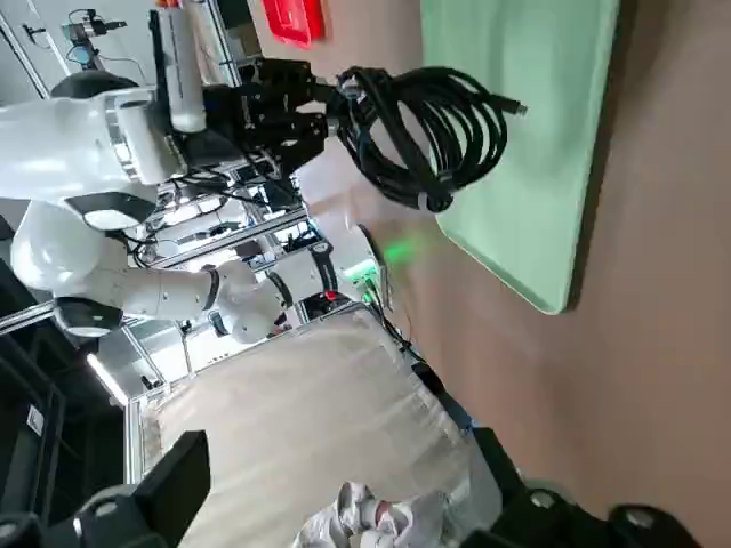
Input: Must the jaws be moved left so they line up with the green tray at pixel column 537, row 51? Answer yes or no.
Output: no
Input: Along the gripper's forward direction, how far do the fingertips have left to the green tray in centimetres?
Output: 26.7 centimetres
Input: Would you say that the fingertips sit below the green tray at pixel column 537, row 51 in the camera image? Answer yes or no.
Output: yes
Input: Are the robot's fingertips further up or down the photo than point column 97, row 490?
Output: up
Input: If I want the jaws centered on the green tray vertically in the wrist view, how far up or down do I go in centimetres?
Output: up by 22.7 centimetres
